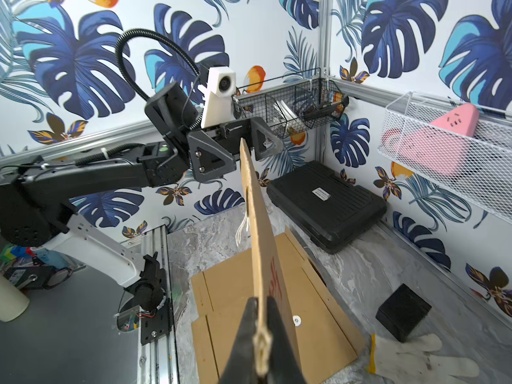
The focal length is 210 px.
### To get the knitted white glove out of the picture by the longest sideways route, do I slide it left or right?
Left

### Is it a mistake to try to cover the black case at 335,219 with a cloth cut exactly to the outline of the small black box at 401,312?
Yes

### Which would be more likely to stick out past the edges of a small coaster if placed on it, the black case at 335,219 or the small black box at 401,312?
The black case

